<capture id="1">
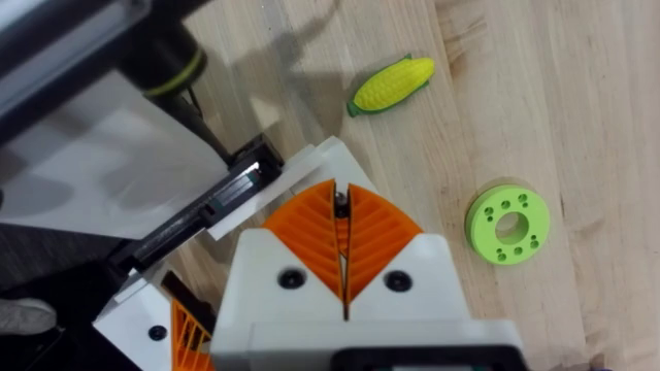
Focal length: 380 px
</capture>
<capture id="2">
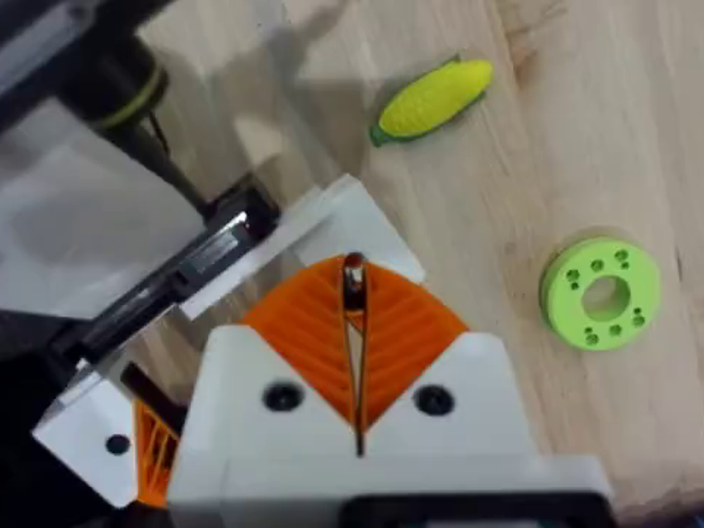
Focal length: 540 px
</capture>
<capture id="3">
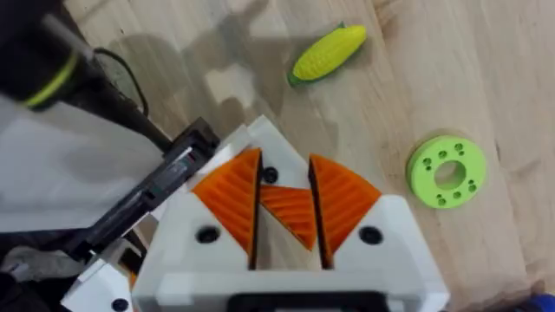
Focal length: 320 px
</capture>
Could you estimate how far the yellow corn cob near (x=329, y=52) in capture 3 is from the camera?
0.315 m
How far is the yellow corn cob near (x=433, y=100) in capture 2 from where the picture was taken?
0.351 m
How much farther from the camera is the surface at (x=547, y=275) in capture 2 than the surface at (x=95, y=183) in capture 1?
0.279 m
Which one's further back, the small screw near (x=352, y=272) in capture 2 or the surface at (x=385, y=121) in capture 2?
The surface at (x=385, y=121) in capture 2
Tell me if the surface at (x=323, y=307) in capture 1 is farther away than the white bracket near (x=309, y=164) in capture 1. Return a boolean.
False
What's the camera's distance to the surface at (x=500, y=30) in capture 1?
0.372 m
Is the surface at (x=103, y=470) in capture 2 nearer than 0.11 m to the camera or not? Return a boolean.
False
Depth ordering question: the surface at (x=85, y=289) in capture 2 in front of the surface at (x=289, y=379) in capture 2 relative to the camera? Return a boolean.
False
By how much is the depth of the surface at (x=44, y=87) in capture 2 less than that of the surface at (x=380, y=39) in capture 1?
0.274 m
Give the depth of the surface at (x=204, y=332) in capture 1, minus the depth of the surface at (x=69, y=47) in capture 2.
0.143 m
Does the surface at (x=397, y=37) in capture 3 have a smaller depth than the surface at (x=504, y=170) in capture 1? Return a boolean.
True
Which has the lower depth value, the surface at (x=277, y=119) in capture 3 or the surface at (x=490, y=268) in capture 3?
The surface at (x=277, y=119) in capture 3
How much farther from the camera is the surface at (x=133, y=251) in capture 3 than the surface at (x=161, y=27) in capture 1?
0.137 m
